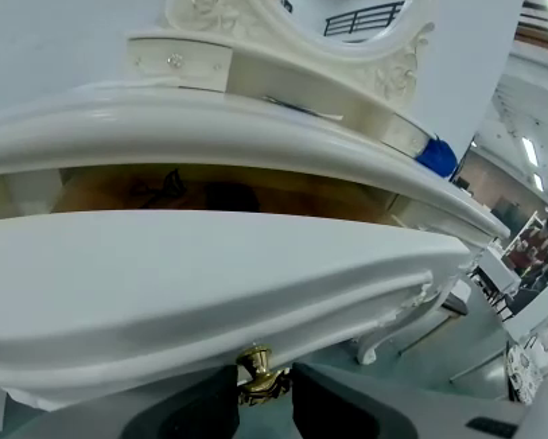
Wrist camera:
From the look of it, the spot at pixel <444, 213> is 0.247 m from the camera.
The z-distance from the camera to the spot at pixel <155, 147> is 0.090 m.
Looking through the camera, the spot at pixel <358, 158> is about 0.141 m away.
Of the spot at pixel <407, 119> and the spot at pixel <218, 81>, the more remote from the camera is the spot at pixel <407, 119>.
In this image, the depth of the spot at pixel <274, 427> is roughly 0.429 m.
